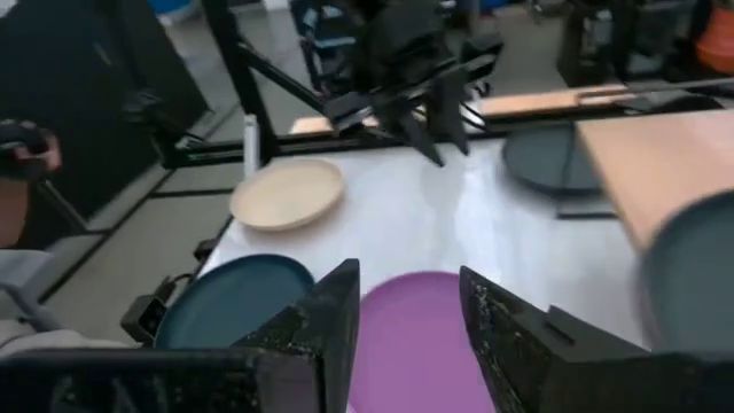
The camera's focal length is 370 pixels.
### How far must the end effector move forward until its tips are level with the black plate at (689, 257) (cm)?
approx. 10.9 cm

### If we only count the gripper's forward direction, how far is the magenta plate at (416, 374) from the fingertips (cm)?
approx. 18.7 cm

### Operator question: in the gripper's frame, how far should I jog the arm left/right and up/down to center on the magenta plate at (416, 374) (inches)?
right 1.5 in and down 8.9 in

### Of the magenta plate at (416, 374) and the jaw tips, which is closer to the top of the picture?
the jaw tips

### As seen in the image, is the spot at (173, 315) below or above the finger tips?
below

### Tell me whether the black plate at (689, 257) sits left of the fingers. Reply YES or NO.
NO

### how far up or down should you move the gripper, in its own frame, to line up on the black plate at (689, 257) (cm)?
down 5.4 cm

